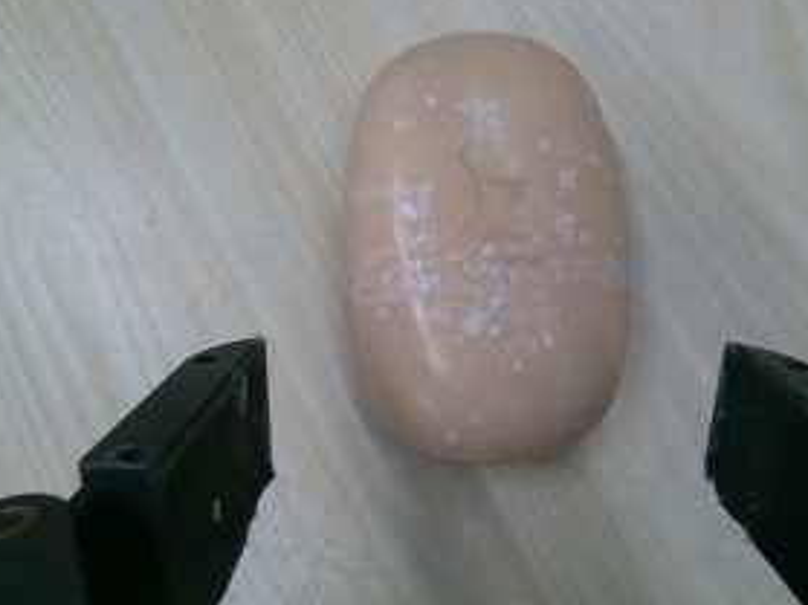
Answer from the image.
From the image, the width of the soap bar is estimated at 56 millimetres.
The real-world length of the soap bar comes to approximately 89 millimetres.
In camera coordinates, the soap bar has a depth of 123 millimetres.
